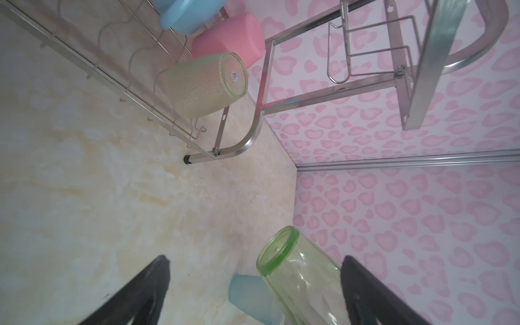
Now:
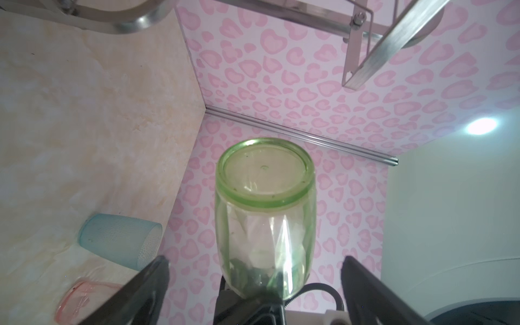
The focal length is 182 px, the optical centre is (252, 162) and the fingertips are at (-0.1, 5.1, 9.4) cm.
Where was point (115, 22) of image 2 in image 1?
[236, 150]
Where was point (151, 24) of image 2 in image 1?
[253, 141]
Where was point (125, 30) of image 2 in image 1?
[241, 151]
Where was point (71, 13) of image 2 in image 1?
[217, 154]
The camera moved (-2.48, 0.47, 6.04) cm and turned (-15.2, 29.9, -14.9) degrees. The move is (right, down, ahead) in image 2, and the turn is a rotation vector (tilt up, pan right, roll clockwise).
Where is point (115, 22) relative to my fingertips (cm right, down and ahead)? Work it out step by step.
In image 1: (236, 150)
Lens distortion: small, but non-square pixels can throw off triangulation
Estimated depth ≈ 15.6 cm
Right of the camera ≈ -11.8 cm
Down from the camera ≈ -11.3 cm
Offset = (right, down, depth) - fingertips = (-11.8, -11.3, 15.6) - (-0.1, 5.1, 9.4) = (-11.7, -16.4, 6.2) cm
Would the fingertips close on that exact spot? no
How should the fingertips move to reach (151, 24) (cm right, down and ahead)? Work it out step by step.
In image 1: (253, 141)
Lens distortion: small, but non-square pixels can throw off triangulation
Estimated depth ≈ 16.8 cm
Right of the camera ≈ -9.4 cm
Down from the camera ≈ -11.9 cm
Offset = (right, down, depth) - fingertips = (-9.4, -11.9, 16.8) - (-0.1, 5.1, 9.4) = (-9.3, -17.0, 7.4) cm
Would the fingertips close on that exact spot? no
